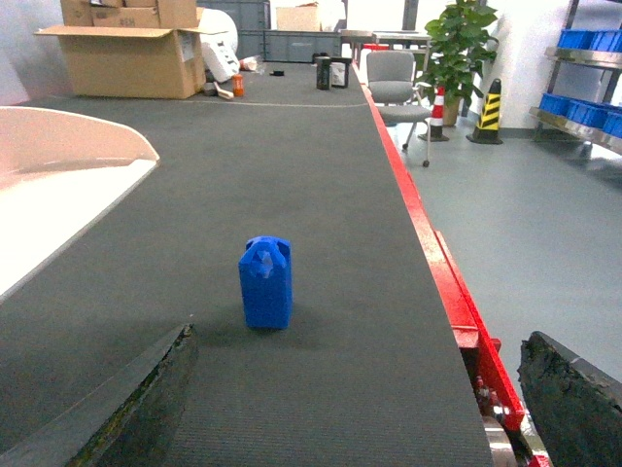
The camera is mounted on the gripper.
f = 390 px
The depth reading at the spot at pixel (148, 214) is 654 millimetres.
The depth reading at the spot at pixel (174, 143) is 1034 millimetres.
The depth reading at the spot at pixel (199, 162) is 906 millimetres.
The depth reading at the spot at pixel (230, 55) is 2064 millimetres.
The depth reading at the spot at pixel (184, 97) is 1573 millimetres.
